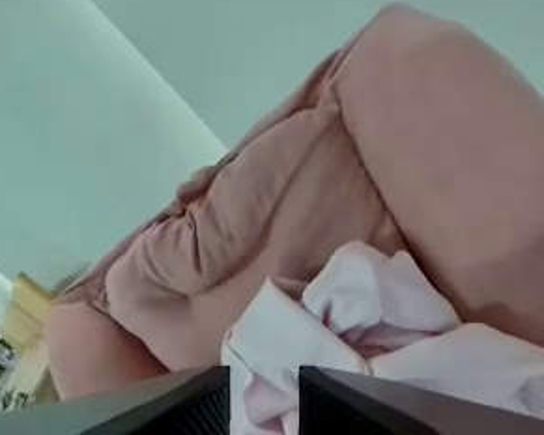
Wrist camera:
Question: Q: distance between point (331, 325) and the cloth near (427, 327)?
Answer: 73 mm

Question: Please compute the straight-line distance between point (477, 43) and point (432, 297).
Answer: 199 mm

